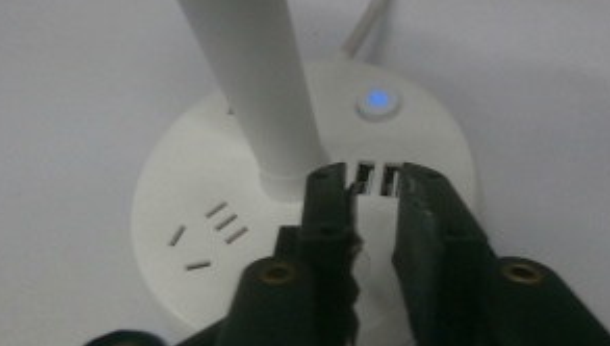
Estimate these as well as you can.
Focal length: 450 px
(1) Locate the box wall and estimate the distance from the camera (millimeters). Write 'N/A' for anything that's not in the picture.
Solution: N/A
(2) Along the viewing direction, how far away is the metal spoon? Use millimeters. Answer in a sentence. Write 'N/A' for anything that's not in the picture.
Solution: N/A
